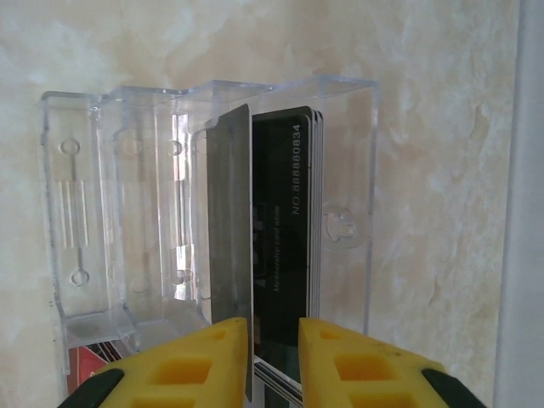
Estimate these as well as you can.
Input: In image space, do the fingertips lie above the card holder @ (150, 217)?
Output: No.
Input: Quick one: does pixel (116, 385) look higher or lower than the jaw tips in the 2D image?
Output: Lower.
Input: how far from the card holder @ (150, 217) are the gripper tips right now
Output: Roughly 10.5 centimetres.
